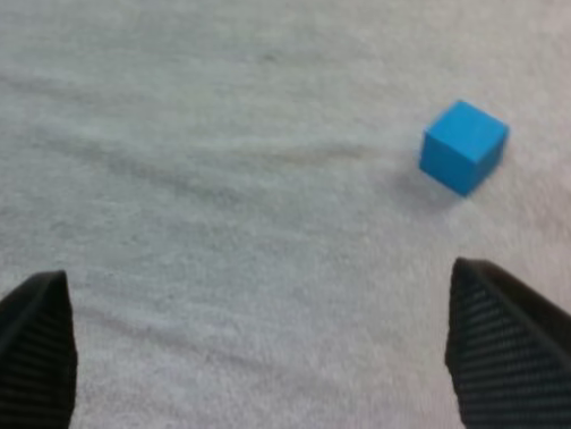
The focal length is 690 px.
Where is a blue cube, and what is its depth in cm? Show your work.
Location: (462, 149)
Opposite edges: (439, 180), (484, 112)
Size in the image = √((484 - 439)² + (180 - 112)²) = 82 px
Real size ≈ 5.3 cm
Distance = focal length · real size / size in the image = 690 · 5.3 / 82 = 44.6 cm
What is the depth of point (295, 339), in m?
0.414
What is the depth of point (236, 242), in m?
0.460
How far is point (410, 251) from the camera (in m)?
0.442
